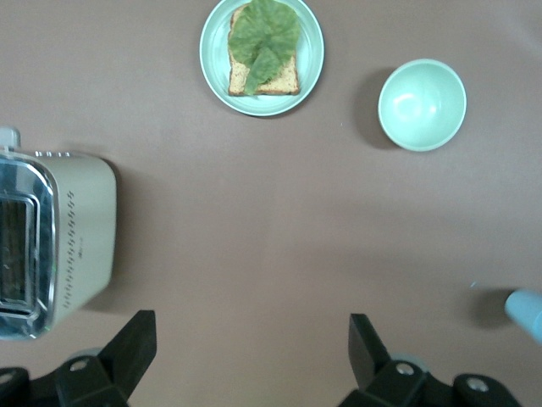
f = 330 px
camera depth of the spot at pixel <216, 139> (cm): 56.8
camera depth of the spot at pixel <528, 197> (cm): 57.6
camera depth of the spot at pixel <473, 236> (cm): 58.7
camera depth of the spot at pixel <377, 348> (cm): 11.8
